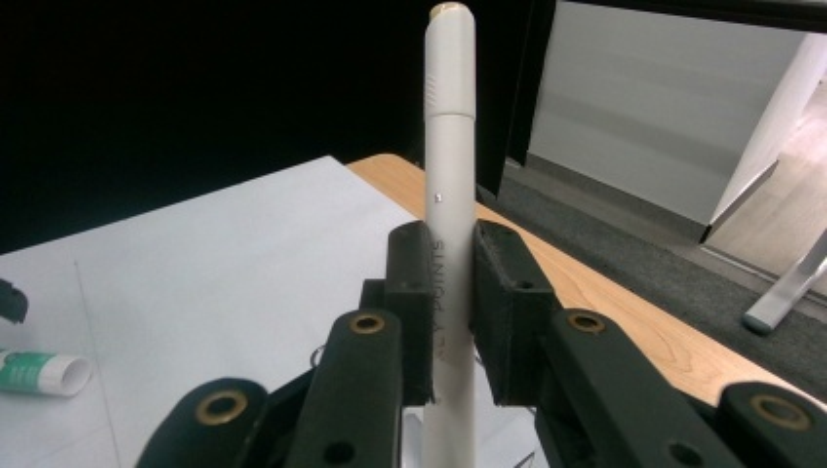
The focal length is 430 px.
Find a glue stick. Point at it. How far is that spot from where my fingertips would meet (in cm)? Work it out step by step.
Where the fingertips would meet: at (446, 258), depth ≈ 11.2 cm
Glue stick: at (38, 373), depth ≈ 26.9 cm
Ahead = object depth − fingertip depth = 26.9 − 11.2 = 15.7 cm
Right of the fingertips ≈ -24.8 cm
Down from the fingertips ≈ 8.3 cm
Distance = √(ahead² + right² + down²) = √(15.7² + (-24.8)² + 8.3²) = 30.5 cm
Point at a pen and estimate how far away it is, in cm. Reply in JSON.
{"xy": [447, 147], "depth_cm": 10.2}
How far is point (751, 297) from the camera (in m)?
1.291
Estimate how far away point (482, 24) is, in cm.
111.6
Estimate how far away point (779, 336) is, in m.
1.167
